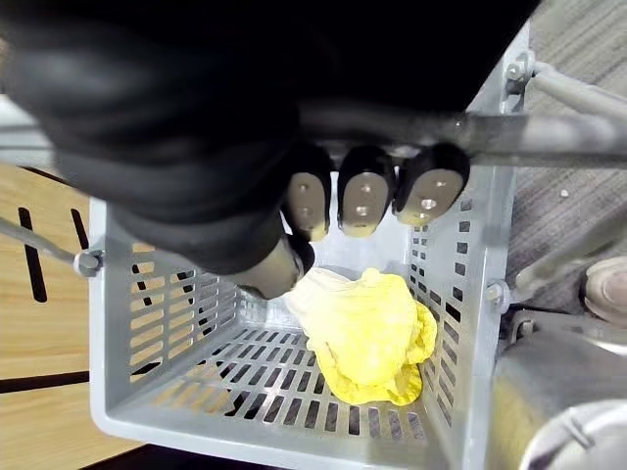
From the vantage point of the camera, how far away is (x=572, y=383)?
170mm

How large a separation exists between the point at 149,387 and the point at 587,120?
311 millimetres

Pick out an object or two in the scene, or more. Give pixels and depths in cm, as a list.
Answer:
- basket [157, 337]: 26.6 cm

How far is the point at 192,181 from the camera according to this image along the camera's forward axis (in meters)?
0.052

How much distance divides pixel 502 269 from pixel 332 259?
9.12 inches

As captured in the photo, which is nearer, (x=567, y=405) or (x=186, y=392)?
(x=567, y=405)

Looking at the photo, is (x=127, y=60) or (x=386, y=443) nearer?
(x=127, y=60)

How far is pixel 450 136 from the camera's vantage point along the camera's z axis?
7.2cm

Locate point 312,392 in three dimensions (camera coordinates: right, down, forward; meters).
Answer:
(0.006, 0.127, 0.257)

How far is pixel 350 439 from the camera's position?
0.211 metres

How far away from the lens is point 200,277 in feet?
1.017

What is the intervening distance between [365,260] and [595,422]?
248mm

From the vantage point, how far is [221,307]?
1.152 ft

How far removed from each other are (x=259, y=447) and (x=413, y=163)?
0.212 metres

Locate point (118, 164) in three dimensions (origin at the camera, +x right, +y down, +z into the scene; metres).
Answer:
(-0.031, -0.014, 0.049)

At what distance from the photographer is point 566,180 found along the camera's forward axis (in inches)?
21.34

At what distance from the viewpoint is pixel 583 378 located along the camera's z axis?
0.172m

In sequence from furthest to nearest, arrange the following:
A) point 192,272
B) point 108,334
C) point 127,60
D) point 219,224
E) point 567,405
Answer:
point 192,272
point 108,334
point 567,405
point 219,224
point 127,60
